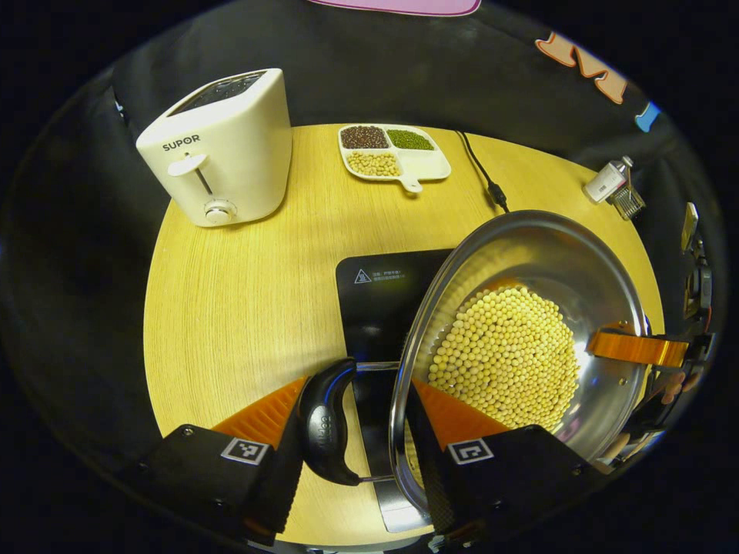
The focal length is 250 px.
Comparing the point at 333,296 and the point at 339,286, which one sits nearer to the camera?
the point at 339,286

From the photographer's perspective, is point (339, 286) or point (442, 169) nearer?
point (339, 286)

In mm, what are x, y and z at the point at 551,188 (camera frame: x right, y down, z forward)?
(375, -206, 371)

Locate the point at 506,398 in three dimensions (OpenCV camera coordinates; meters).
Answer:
(0.135, 0.132, 0.184)

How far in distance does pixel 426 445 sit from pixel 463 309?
158mm

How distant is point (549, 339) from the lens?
0.692ft

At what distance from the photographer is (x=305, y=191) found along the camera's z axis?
0.919 ft

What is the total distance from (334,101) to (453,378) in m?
0.474

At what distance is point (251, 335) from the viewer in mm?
208

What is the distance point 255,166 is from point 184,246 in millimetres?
149

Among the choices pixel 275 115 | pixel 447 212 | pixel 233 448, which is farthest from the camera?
pixel 447 212

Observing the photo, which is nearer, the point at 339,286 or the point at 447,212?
the point at 339,286

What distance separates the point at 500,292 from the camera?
22.5cm

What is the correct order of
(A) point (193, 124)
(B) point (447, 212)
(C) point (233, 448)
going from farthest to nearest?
1. (B) point (447, 212)
2. (A) point (193, 124)
3. (C) point (233, 448)

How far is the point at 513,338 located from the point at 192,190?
352mm

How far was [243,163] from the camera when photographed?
173mm

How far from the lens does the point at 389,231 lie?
10.59 inches

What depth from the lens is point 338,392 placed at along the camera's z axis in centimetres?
12.7

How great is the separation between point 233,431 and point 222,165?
0.218 meters

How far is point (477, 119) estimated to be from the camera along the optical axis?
1.184 ft

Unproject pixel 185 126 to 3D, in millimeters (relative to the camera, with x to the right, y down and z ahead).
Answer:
(-139, -135, 113)

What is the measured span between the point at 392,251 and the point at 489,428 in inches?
8.32

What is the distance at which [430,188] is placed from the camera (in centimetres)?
30.7
